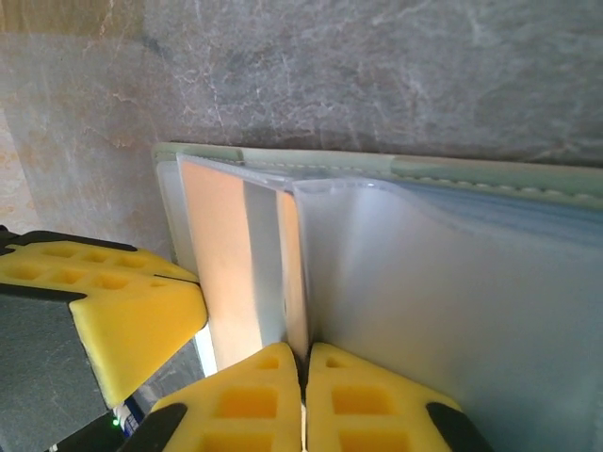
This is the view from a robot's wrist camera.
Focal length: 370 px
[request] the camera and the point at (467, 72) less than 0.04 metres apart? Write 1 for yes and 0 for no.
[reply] 0
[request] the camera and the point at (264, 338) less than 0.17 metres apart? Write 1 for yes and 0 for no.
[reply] 1
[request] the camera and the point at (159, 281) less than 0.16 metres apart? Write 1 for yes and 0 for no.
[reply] 1
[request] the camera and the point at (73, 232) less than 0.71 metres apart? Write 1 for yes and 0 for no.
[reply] 1
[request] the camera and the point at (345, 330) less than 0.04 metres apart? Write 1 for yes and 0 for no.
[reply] 0
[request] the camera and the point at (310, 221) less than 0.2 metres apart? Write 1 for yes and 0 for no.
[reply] 1
